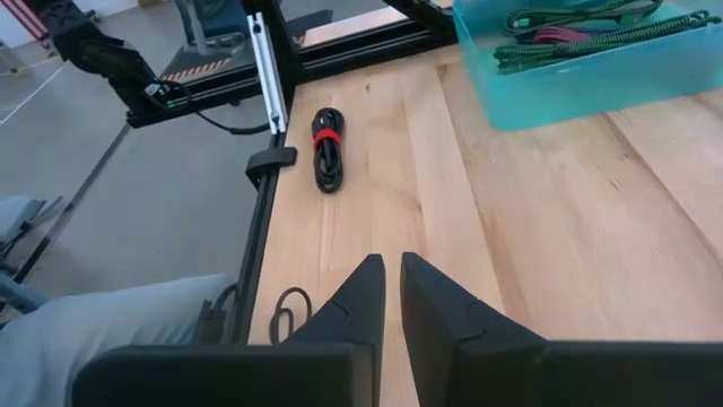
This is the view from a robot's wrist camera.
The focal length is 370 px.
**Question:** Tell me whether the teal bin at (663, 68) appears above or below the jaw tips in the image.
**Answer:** above

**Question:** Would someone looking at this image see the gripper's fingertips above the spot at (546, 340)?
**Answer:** yes

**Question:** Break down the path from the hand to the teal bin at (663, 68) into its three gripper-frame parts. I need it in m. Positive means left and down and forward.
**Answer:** -0.25, -0.06, +0.23

